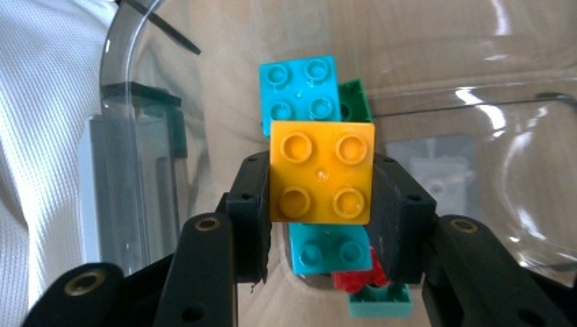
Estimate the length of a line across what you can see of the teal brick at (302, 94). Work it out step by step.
Physical span ≈ 3.1 cm
Edge pixels: (261, 100), (338, 90)
Span in the image = √((338 − 261)² + (100 − 90)²) = 78 px
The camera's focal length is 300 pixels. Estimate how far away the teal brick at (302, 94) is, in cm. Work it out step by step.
Distance = focal length × physical span ÷ span in the image = 300 × 3.1 ÷ 78 = 11.9 cm
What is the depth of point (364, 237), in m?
0.10
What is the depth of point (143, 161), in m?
0.09
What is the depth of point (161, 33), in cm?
8.2
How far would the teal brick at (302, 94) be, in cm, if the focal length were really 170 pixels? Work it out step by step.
Distance = focal length × physical span ÷ span in the image = 170 × 3.1 ÷ 78 = 6.8 cm
